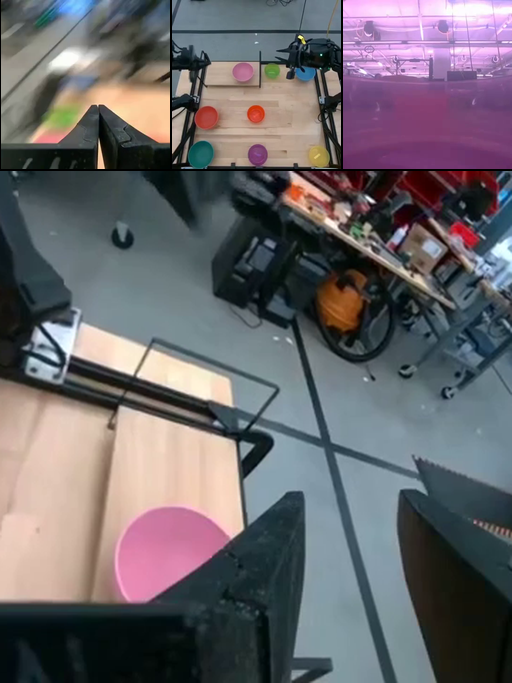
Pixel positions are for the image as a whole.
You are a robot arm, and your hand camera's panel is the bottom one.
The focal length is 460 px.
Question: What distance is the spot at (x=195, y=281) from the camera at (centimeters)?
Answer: approx. 296.0 cm

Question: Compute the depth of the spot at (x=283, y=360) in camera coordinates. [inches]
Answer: approx. 114.5 in

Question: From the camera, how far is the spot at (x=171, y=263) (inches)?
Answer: approx. 116.2 in

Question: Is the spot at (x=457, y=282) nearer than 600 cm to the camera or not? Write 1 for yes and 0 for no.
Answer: 1

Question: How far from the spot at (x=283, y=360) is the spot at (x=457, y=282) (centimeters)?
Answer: approx. 159.2 cm

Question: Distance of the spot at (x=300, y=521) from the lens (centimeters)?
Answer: approx. 9.1 cm

